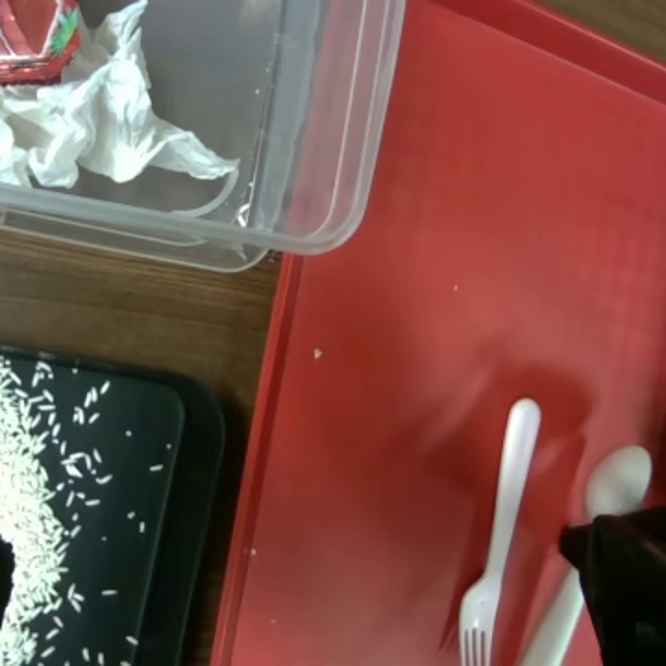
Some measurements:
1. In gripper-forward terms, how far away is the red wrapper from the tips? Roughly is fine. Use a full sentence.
The forward offset of the red wrapper from the gripper's fingertips along the gripper's axis is 6 inches.
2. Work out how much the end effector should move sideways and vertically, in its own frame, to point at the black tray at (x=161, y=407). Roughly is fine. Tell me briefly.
The gripper should go 2 inches left and 3 inches down.
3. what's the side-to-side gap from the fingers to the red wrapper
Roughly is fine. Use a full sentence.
The off-center distance of the red wrapper from the gripper centerline is 3 inches left.
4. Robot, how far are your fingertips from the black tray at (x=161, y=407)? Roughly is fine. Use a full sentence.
The black tray at (x=161, y=407) is located 8 inches from the end effector's fingertips.
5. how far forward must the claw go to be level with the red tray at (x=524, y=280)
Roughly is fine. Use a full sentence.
The along-axis distance from the fingertips to the red tray at (x=524, y=280) works out to 10 inches.
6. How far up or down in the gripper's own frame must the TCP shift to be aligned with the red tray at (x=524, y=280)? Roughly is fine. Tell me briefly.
It's 2 inches down in the gripper's frame.
